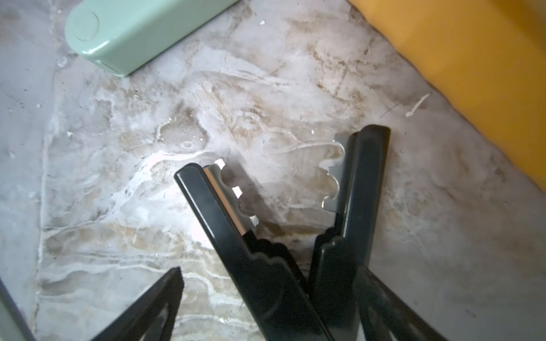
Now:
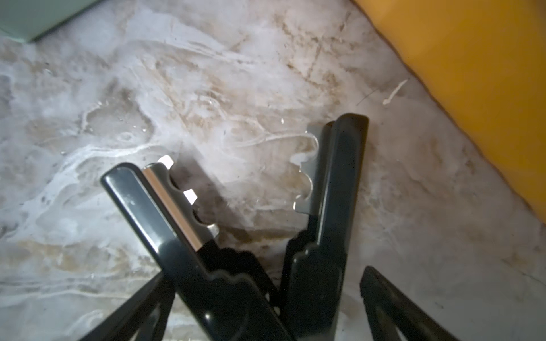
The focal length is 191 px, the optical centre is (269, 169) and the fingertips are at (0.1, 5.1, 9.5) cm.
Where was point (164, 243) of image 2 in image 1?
[218, 226]
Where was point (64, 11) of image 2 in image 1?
[151, 53]
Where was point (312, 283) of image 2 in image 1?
[338, 272]
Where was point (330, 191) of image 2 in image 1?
[355, 191]
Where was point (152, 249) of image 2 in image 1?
[208, 231]
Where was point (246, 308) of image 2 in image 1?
[282, 286]
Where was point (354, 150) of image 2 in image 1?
[377, 155]
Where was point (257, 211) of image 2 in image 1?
[289, 209]
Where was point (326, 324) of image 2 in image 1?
[349, 314]
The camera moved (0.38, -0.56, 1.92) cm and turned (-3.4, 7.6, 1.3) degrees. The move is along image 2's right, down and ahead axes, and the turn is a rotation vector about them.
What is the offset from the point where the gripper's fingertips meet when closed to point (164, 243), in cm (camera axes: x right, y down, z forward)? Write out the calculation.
Match in image 1: (218, 226)
Lens distortion: small
Without the rotation = (218, 226) rotated by (3.4, -7.6, -1.3) degrees = (192, 218)
Disparity in x = 192 - 164 = 28 px
Pixels from centre = 192 - 269 = -77 px
Depth = (focal length · move right - pixels from centre · move ahead) / disparity = (191 · 0.38 - (-77) · 1.92) / 28 = (72.58 - (-147.84)) / 28 = 220.42 / 28 = 7.9 cm
Right of the camera ≈ -4.3 cm
Down from the camera ≈ 2.9 cm
Offset = (right, down, depth) - fingertips = (-4.3, 2.9, 7.9) - (0.1, 5.1, 9.5) = (-4.4, -2.2, -1.6) cm
Would closing now pinch that exact spot? no
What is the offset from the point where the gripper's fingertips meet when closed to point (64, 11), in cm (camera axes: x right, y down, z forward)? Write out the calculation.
Match in image 1: (151, 53)
Lens distortion: small
Without the rotation = (151, 53) rotated by (3.4, -7.6, -1.3) degrees = (103, 27)
Disparity in x = 103 - 64 = 39 px
Pixels from centre = 103 - 269 = -166 px
Depth = (focal length · move right - pixels from centre · move ahead) / disparity = (191 · 0.38 - (-166) · 1.92) / 39 = (72.58 - (-318.72)) / 39 = 391.3 / 39 = 10.0 cm
Right of the camera ≈ -10.7 cm
Down from the camera ≈ -7.7 cm
Offset = (right, down, depth) - fingertips = (-10.7, -7.7, 10.0) - (0.1, 5.1, 9.5) = (-10.8, -12.8, 0.5) cm
Would closing now pinch that exact spot? no
